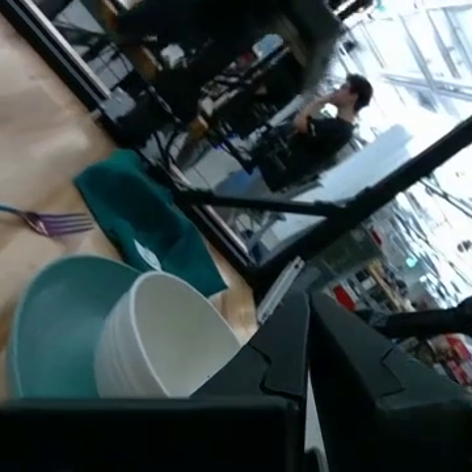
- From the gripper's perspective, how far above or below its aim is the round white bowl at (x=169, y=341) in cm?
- 15.7 cm down
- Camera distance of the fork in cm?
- 41.2 cm
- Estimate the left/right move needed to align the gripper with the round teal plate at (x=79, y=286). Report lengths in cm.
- 17.6 cm to the left
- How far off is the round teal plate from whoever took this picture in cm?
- 35.5 cm
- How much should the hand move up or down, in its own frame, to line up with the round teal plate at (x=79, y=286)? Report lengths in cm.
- 10.3 cm down
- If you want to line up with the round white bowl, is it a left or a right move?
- left
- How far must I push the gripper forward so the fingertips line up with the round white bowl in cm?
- 22.5 cm
